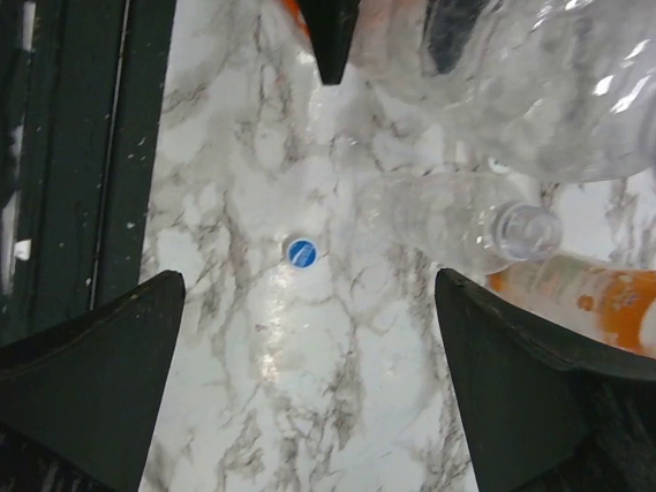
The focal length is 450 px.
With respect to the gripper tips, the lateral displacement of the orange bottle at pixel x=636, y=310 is 21 centimetres to the right.
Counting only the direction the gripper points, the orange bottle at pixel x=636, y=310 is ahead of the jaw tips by 6 centimetres.
